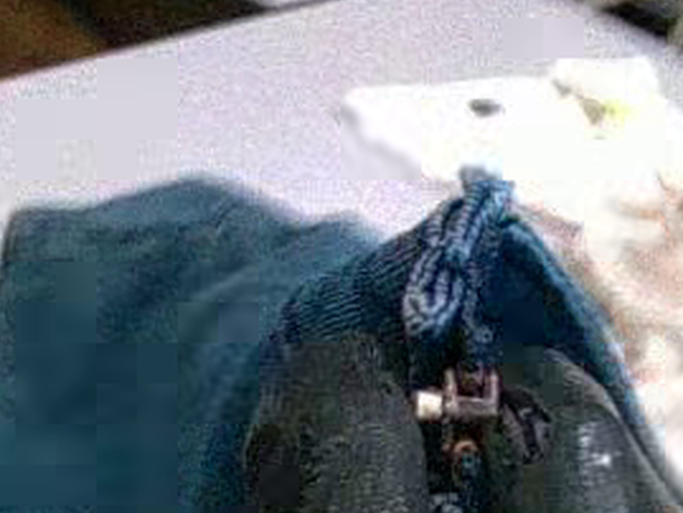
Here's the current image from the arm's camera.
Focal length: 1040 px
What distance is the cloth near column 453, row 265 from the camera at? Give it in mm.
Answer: 87
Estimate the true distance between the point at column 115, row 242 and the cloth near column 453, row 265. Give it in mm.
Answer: 319
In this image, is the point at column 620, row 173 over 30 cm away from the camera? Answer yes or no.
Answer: Yes.
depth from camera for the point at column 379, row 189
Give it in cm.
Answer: 61.5
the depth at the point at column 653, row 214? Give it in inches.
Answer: 21.9
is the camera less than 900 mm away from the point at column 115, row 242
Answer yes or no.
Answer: Yes.
